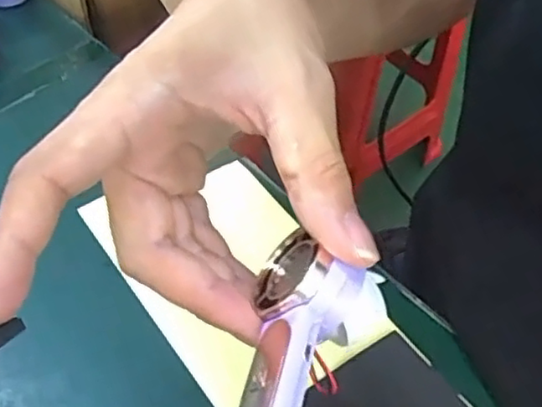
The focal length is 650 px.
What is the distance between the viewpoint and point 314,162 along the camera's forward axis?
212 millimetres

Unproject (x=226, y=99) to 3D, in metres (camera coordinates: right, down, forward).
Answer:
(-0.015, -0.034, 0.214)

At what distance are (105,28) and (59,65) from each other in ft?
0.261

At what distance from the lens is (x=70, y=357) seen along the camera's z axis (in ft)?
1.126

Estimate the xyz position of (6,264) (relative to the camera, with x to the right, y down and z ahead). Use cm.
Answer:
(-7.8, 1.8, 18.5)

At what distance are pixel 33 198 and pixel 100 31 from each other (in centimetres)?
39.0

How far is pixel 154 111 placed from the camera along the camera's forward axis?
7.84 inches

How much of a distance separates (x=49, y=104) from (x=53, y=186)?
0.295m

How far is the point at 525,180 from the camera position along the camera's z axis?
1.113ft

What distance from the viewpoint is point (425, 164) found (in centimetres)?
147.6

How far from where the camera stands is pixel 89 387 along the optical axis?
336 mm

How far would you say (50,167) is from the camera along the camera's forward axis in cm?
18.8

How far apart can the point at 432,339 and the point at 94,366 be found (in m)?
0.184

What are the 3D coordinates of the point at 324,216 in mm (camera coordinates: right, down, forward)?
(16, 4, 209)

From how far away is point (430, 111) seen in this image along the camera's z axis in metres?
1.300

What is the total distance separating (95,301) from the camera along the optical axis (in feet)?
1.178

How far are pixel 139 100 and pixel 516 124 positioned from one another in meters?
0.211
